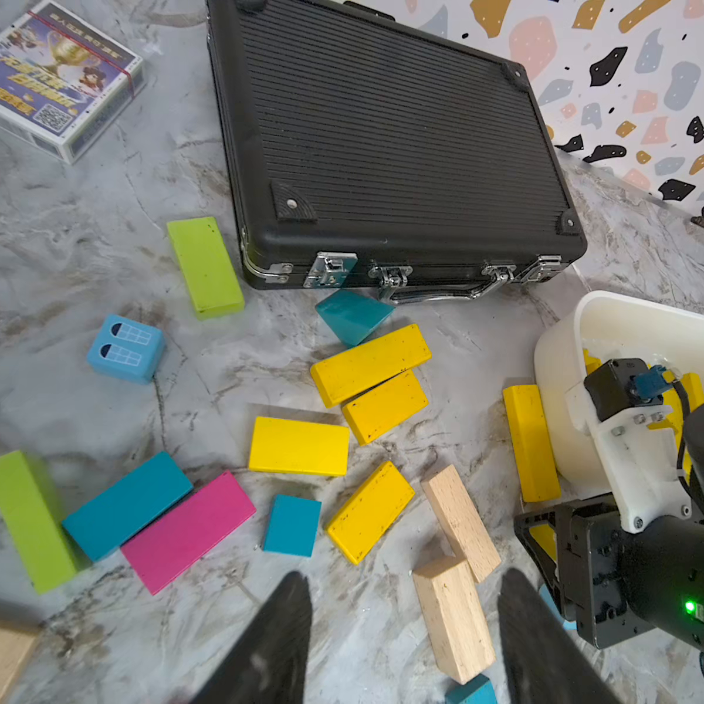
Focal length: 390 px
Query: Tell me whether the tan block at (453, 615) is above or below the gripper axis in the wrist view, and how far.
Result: Down 15.1 cm
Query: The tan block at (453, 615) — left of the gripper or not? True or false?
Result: False
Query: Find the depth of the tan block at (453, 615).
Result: ~24.4 cm
